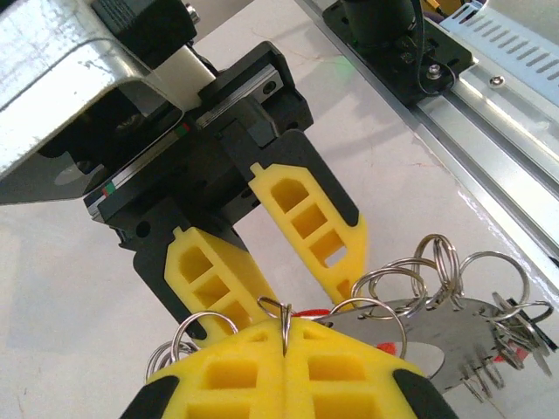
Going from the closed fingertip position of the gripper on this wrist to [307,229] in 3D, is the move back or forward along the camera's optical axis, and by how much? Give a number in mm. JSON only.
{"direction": "forward", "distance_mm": 33}

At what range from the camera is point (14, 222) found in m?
0.552

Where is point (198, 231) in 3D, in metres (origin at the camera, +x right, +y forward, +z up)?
(-0.029, 0.124, -0.008)

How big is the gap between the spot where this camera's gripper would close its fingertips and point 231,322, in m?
0.033

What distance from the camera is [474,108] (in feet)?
0.930

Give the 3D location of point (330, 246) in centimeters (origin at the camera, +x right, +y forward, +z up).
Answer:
(1.9, 12.6, -1.4)

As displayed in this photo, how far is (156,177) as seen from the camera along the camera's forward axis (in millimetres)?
127

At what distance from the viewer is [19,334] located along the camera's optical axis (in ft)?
1.360

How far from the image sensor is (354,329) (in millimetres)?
121

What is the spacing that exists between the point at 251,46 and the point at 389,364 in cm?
48.8

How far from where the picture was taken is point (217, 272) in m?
0.121

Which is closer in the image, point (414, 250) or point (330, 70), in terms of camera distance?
point (414, 250)

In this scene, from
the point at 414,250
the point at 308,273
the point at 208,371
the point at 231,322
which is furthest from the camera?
the point at 308,273

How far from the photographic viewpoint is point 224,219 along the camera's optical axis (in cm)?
17.0

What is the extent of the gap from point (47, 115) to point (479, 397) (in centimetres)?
24.3

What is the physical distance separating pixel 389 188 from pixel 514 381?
154mm

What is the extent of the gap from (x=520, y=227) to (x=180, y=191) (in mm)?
221

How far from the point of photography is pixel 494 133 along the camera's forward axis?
0.266 metres

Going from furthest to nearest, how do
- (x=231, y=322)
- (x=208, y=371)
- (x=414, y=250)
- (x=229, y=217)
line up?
(x=414, y=250), (x=229, y=217), (x=231, y=322), (x=208, y=371)

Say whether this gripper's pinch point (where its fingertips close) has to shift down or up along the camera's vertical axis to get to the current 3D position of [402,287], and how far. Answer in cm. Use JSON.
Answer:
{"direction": "down", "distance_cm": 2.2}

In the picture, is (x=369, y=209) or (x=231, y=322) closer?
(x=231, y=322)

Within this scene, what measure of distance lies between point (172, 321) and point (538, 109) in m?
0.355

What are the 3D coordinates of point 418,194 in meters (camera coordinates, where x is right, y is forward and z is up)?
(0.111, 0.274, 0.012)

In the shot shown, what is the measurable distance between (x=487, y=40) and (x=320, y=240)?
30.6cm

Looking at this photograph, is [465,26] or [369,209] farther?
[465,26]

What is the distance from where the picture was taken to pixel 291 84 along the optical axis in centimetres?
14.2

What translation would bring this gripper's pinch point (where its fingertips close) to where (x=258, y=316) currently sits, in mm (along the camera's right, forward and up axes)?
(-9, 26, -3)
